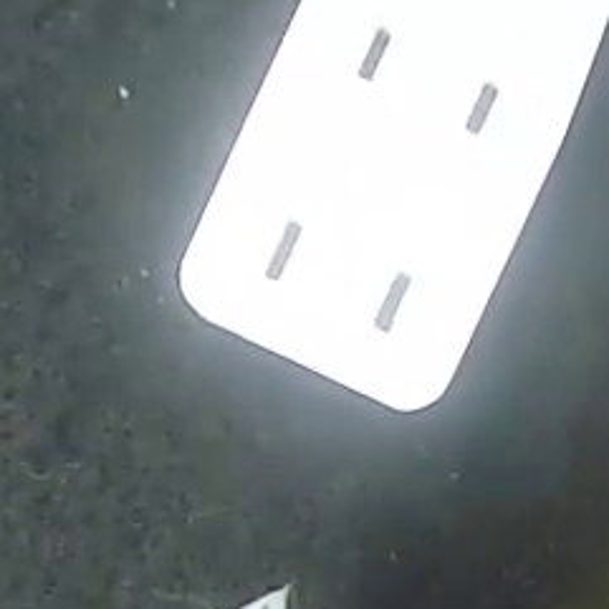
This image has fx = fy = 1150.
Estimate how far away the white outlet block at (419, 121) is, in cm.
11.3
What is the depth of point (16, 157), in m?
0.130
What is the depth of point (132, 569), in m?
0.136
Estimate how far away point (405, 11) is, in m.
0.111
